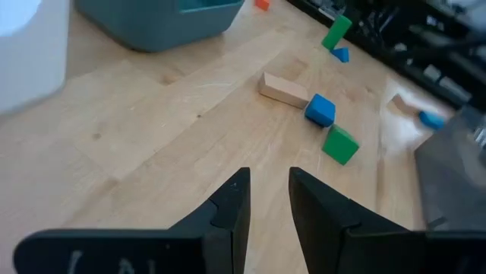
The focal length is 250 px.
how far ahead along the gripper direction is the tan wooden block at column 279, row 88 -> About 19.6 centimetres, forward only.
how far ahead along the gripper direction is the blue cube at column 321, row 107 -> About 18.7 centimetres, forward only.
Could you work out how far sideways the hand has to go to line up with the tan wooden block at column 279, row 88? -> 2.9 centimetres to the right or so.
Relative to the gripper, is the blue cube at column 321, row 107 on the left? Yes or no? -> No
